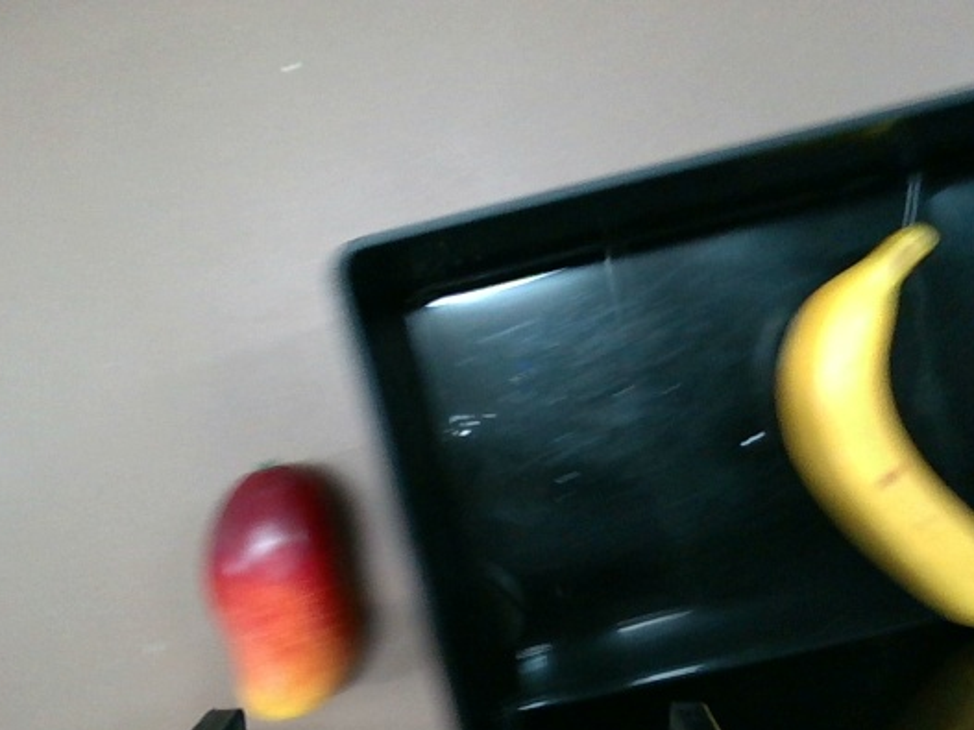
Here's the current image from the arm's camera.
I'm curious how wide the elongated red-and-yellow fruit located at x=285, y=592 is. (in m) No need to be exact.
0.06
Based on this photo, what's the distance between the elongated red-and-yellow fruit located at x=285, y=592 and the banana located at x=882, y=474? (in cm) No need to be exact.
27
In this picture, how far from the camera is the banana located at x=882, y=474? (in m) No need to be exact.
0.31
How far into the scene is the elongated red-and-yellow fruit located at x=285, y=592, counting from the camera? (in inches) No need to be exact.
12
